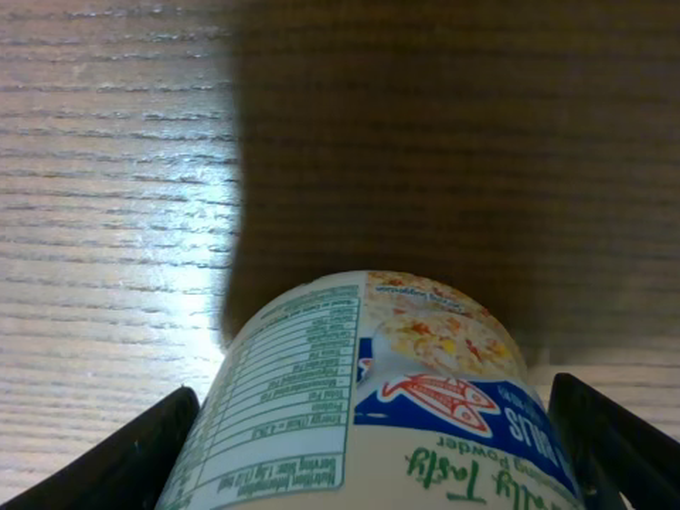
Question: Estimate how far from the lens point (x=394, y=225) is. Answer in cm. Number only.
Answer: 8.7

Question: As seen in the photo, which lies farther from the camera: point (x=77, y=303) or point (x=618, y=109)?
Answer: point (x=77, y=303)

Question: Point (x=650, y=255) is how far from the camera, in cm? Number only.
Answer: 8.5

Question: Checking: how far is point (x=554, y=223) from my camera right now, in cm? Number only.
Answer: 8.3

Question: Under 10 centimeters from the camera, point (x=319, y=47)? Write 1 for yes and 0 for no.
Answer: 1

Question: So how far is point (x=394, y=225) from point (x=77, y=303), in cm? Number only.
Answer: 7.3

